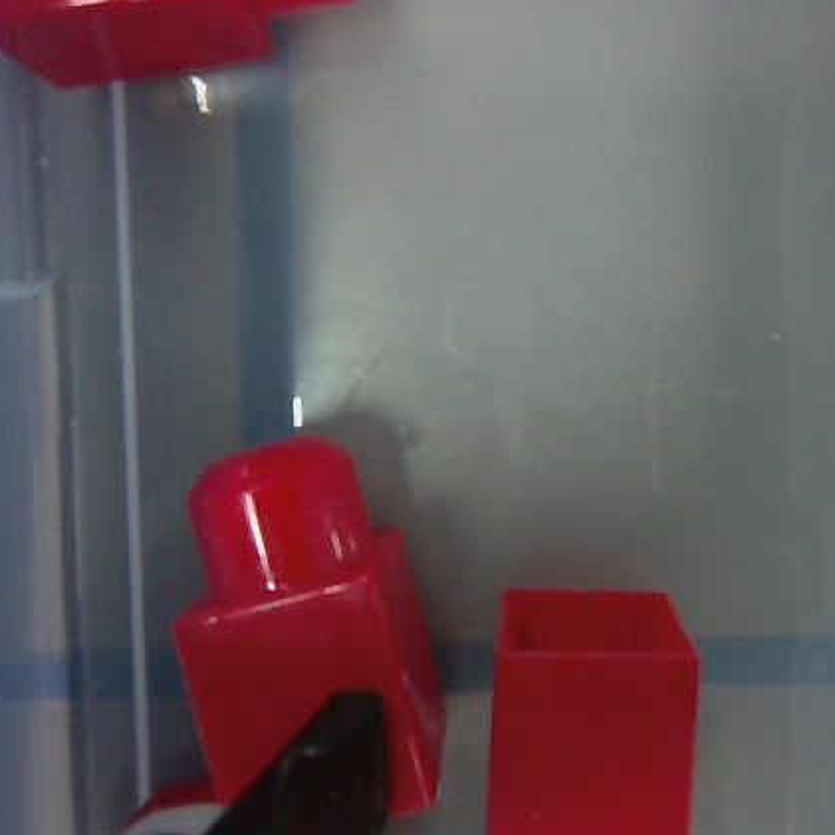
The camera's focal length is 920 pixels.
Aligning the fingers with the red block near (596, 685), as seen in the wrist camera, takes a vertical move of 12 mm up.
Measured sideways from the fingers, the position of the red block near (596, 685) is 5 mm to the left.
